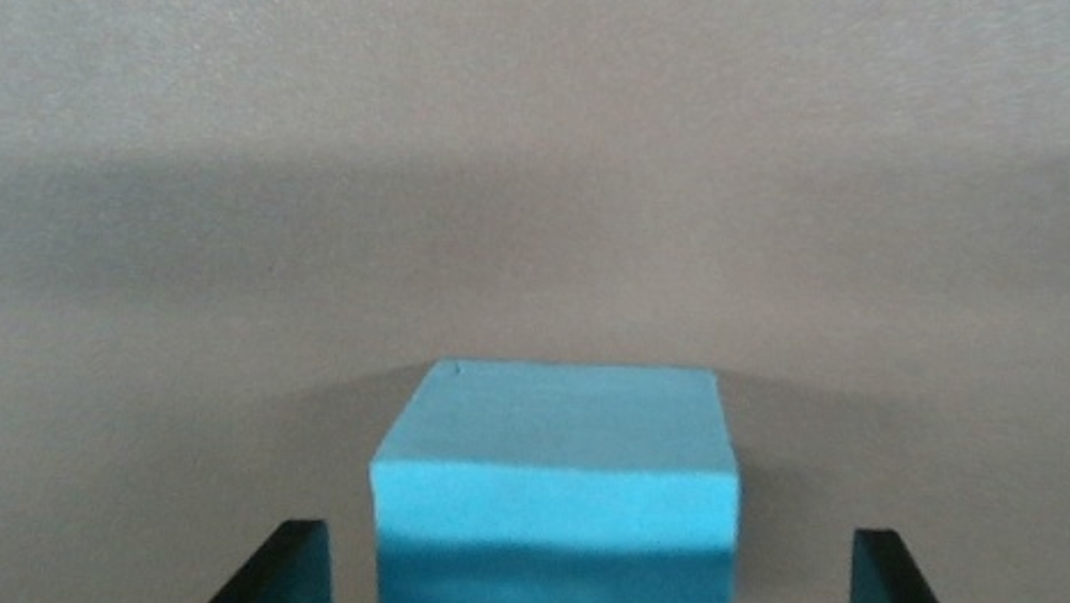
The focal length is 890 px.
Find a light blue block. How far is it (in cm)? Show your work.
Location: (557, 503)
Edge pixels: (379, 569), (732, 569)
Apparent size = 732 − 379 = 353 px
Real size ≈ 5.4 cm
Depth = focal length × real size / apparent size = 890 × 5.4 / 353 = 13.6 cm
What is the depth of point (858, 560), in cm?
14.5
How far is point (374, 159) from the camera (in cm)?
18.9
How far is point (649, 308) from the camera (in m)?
0.194
